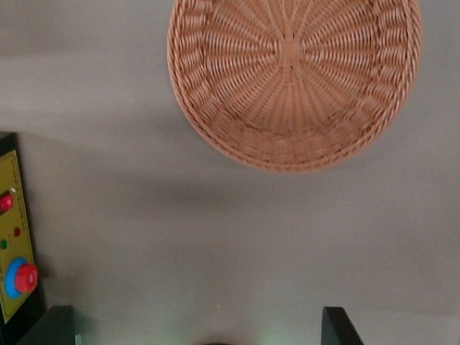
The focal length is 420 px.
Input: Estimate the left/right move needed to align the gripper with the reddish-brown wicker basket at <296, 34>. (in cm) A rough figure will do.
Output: It's 9 cm right.
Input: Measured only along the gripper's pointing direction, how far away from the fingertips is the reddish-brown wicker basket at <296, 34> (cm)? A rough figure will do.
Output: 39 cm more.
